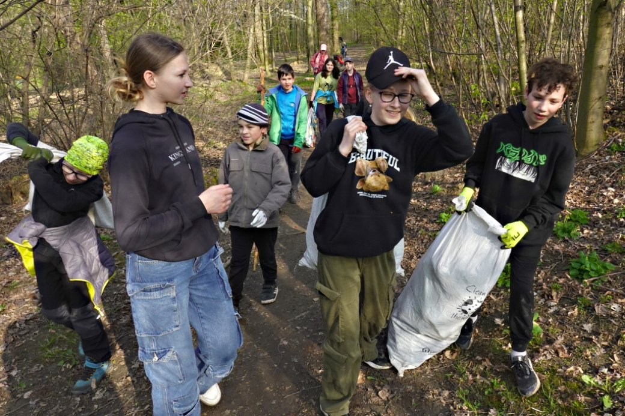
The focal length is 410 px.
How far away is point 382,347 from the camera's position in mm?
3082

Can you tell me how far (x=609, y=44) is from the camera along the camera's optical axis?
4.53 meters

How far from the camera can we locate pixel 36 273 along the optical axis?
2.85m

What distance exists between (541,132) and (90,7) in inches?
226

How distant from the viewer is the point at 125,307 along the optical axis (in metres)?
4.06

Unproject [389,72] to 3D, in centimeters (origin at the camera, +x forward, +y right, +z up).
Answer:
(200, 38, 66)

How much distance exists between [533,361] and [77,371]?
137 inches

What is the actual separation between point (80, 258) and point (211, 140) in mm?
6778

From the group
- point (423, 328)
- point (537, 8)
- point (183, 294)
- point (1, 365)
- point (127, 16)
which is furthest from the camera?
point (127, 16)

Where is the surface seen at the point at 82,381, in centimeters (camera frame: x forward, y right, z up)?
(305, -172, -130)

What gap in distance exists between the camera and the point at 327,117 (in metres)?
8.30

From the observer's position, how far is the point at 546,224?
2.52 m

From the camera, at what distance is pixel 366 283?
2.44m

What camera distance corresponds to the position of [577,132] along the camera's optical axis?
17.0 ft

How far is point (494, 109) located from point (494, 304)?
3.11 metres

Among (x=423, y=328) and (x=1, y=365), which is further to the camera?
(x=1, y=365)

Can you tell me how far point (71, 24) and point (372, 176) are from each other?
215 inches

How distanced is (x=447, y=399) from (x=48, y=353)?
321 cm

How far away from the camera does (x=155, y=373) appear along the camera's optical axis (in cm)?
208

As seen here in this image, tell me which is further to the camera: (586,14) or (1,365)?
(586,14)

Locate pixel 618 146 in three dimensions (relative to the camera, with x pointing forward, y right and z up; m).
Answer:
(5.37, 4.03, 0.81)

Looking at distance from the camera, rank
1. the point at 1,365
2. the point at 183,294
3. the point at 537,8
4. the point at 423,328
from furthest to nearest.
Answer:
the point at 537,8
the point at 1,365
the point at 423,328
the point at 183,294

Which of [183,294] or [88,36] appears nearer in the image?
[183,294]
